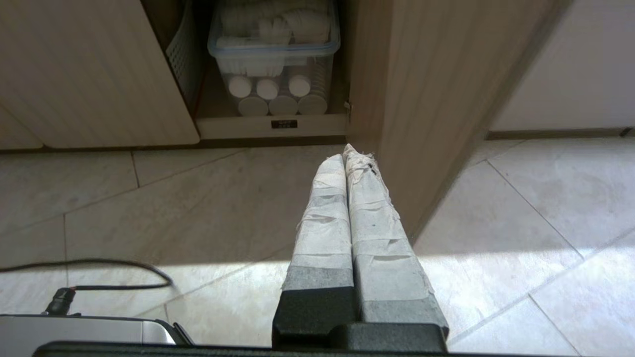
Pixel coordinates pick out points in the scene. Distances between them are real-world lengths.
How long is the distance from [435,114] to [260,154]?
0.648 meters

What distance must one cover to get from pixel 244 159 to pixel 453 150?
0.692 m

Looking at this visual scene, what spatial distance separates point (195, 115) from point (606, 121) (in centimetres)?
119.2

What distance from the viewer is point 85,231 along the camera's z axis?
793 millimetres

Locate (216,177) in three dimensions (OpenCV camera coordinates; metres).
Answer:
(-0.284, -0.010, 0.891)

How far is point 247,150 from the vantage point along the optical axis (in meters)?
0.947

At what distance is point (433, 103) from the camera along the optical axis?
365 mm

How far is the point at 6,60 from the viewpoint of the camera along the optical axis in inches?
25.29

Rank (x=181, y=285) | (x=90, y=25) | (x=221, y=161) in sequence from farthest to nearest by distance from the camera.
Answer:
(x=221, y=161) > (x=181, y=285) > (x=90, y=25)

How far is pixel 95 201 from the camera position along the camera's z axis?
0.840 m

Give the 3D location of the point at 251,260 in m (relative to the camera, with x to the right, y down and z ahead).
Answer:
(-0.158, 0.186, 0.754)

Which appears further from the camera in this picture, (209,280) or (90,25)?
(209,280)

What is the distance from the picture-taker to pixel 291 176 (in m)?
0.894

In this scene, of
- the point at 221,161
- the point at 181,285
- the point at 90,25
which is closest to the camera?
the point at 90,25

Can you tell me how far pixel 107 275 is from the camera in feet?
2.393

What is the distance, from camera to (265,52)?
71.3 cm

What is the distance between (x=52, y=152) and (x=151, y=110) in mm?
409

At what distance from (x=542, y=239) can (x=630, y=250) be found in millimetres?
210

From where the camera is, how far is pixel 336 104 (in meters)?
0.881

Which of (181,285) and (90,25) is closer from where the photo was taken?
(90,25)

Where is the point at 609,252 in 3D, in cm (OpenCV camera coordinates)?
(71.6, 17.3, 76.9)

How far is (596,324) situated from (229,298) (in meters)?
0.798
